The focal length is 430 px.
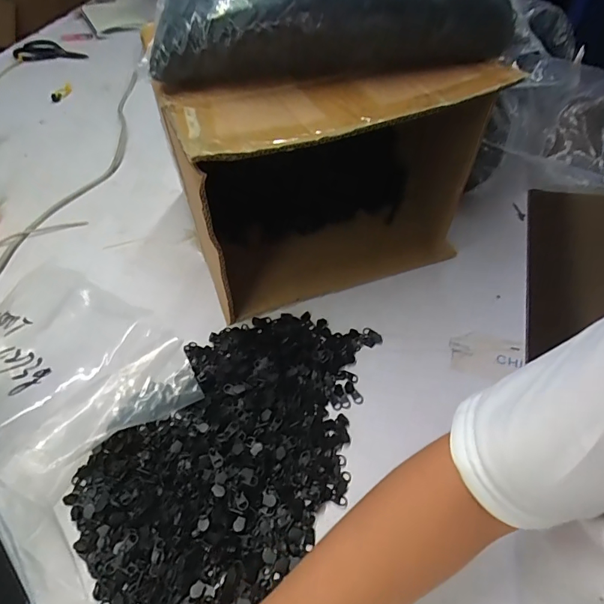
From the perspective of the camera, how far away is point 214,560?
1.244ft

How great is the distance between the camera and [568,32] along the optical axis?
2.645 ft

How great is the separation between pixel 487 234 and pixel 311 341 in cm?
32.8

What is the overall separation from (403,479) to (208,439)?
210 mm

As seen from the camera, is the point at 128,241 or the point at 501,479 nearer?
the point at 501,479

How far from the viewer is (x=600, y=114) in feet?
2.187

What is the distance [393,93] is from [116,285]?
430 millimetres

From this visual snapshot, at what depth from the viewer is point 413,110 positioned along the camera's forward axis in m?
0.402

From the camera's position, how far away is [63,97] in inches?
35.32

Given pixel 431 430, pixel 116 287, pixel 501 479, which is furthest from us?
pixel 116 287

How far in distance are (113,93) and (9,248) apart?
1.423 feet

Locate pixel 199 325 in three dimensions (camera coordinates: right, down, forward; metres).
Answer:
(-0.133, 0.030, 0.555)

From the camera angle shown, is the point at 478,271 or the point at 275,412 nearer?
the point at 275,412

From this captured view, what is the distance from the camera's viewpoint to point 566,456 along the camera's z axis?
0.763 feet

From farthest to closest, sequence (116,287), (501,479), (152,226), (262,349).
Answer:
(152,226), (116,287), (262,349), (501,479)

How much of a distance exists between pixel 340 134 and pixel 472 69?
180mm

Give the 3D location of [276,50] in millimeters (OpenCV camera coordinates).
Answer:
(-25, -245, 418)

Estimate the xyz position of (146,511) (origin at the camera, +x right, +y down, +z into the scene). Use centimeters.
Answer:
(-14.6, 19.6, 40.4)

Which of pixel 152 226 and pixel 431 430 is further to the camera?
pixel 152 226

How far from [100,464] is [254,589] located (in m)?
0.196

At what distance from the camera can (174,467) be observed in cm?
42.1

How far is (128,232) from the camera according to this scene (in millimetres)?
663

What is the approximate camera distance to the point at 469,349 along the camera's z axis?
0.523m
